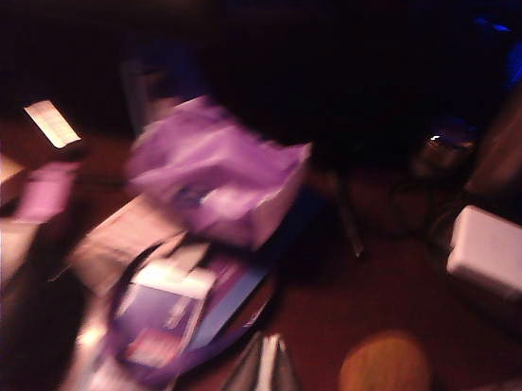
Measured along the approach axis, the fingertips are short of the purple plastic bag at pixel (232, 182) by 24.7 cm.
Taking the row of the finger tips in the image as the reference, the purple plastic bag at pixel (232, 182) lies above it.
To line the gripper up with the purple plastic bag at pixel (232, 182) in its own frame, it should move 6.0 cm to the left and 10.6 cm down.
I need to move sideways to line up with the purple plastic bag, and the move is 6.0 cm to the left.
